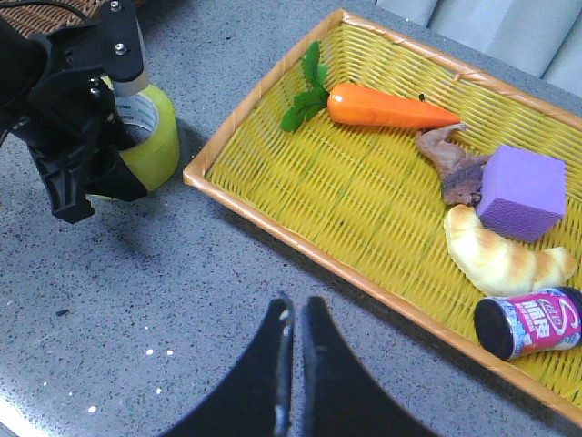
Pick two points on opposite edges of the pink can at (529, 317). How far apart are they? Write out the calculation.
Physical size ≈ 4.2 cm
Edges: (526, 295), (534, 351)
Size in the image = √((534 - 526)² + (351 - 295)²) = 57 px
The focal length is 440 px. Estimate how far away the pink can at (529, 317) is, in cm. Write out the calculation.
Distance = focal length · physical size / size in the image = 440 · 4.2 / 57 = 32.4 cm
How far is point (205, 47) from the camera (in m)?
0.535
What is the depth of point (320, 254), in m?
0.326
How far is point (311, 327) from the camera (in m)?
0.095
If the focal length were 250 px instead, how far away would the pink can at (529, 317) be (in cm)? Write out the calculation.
Distance = focal length · physical size / size in the image = 250 · 4.2 / 57 = 18.4 cm
